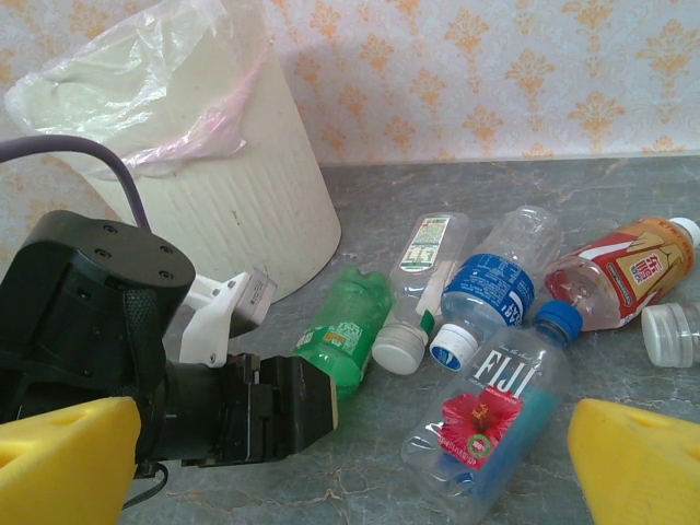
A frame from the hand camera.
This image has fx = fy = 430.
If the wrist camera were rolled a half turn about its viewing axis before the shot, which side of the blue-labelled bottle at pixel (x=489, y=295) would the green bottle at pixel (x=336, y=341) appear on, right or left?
right
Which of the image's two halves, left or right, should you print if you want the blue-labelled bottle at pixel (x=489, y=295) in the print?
right
